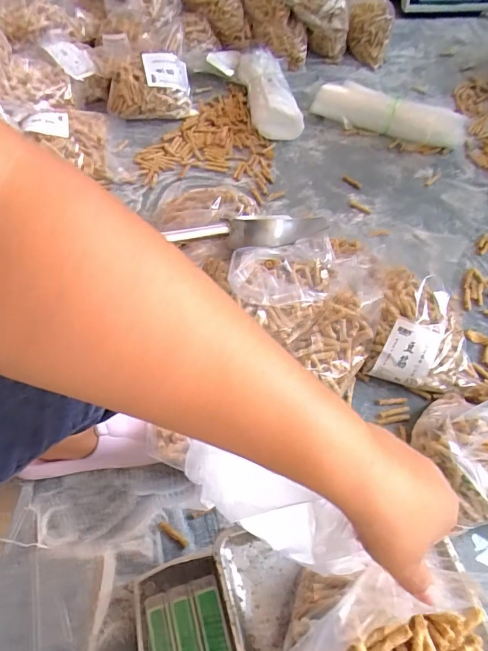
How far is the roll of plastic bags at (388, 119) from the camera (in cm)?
101.6
